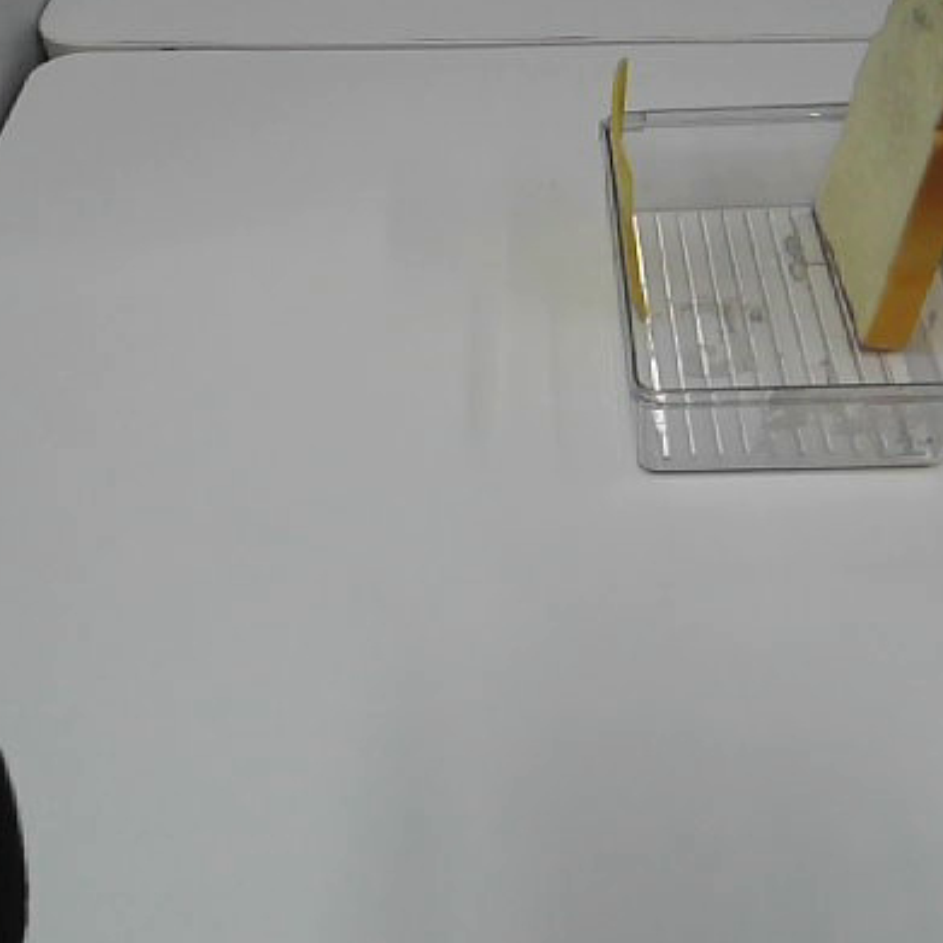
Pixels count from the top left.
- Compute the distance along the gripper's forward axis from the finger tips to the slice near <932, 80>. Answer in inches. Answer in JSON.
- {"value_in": 14.7}
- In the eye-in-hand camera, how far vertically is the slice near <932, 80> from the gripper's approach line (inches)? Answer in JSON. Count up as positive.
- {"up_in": 2.5}
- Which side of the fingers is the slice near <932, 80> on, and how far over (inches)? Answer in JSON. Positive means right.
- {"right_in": 6.6}
